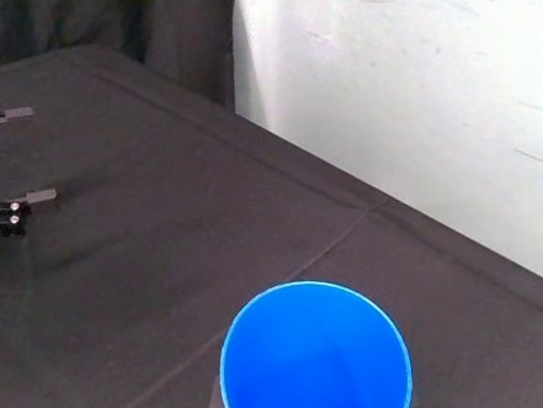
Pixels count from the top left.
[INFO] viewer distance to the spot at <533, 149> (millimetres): 634
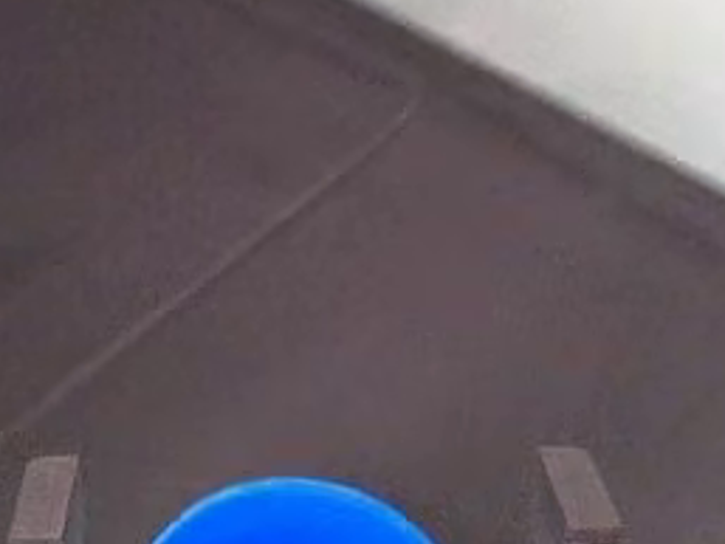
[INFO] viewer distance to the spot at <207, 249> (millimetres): 408
